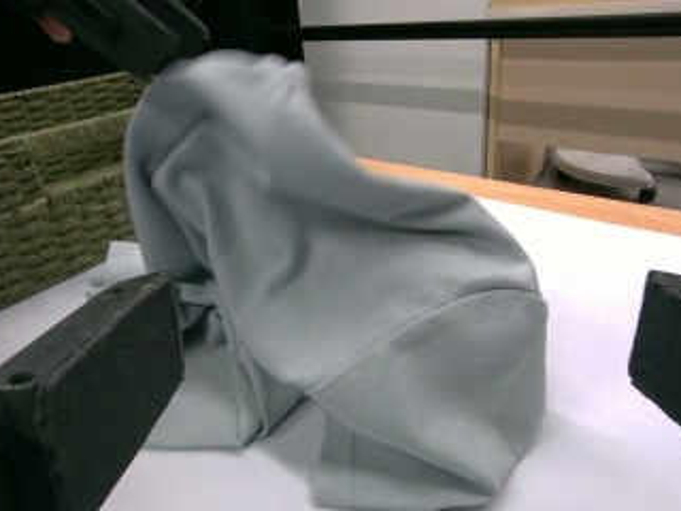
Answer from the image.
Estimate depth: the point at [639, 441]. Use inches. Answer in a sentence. The point at [639, 441] has a depth from the camera of 8.1 inches.
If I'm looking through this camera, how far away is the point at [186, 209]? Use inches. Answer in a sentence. From where the picture was taken, the point at [186, 209] is about 8.4 inches away.
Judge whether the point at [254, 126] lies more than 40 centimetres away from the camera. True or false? false
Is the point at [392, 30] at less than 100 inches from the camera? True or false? true
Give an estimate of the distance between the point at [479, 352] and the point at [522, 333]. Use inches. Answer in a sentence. The Euclidean distance from the point at [479, 352] to the point at [522, 333] measures 0.8 inches.
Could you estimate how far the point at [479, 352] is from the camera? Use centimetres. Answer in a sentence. The estimated depth of the point at [479, 352] from the camera is 18.9 centimetres.
